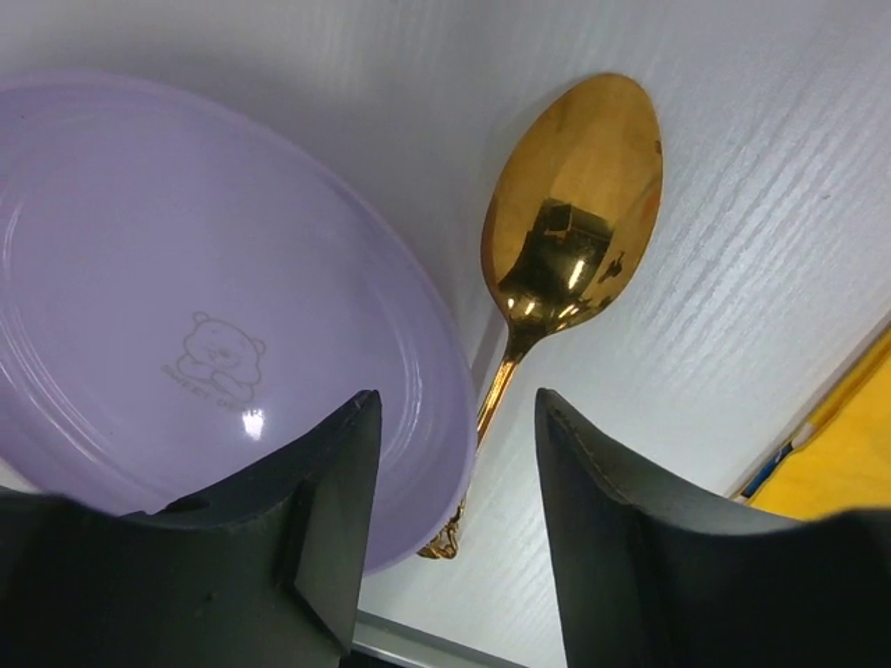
[INFO] gripper lateral delta to the spoon @ (x=574, y=208): Right 0.031 m.
[INFO] lateral correction for the yellow cloth @ (x=840, y=472): Right.
[INFO] the spoon @ (x=574, y=208) approach depth from the gripper tips: 0.036 m.
